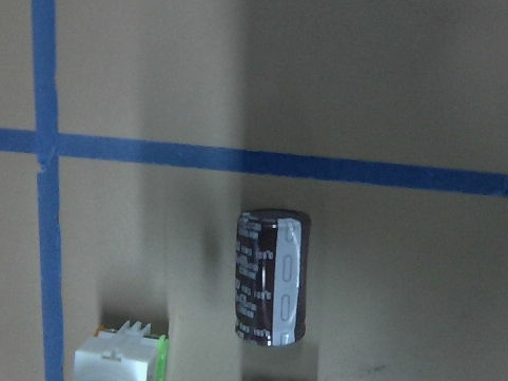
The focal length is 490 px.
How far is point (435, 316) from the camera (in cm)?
22.2
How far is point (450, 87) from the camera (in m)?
0.199
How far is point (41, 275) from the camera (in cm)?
22.7
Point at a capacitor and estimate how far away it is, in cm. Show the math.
Position in the image: (273, 236)
Endpoints: (235, 275), (305, 279)
Size in pixels = √((305 - 235)² + (279 - 275)²) = 70 px
Physical size ≈ 2.8 cm
Depth = focal length × physical size / size in pixels = 490 × 2.8 / 70 = 19.6 cm
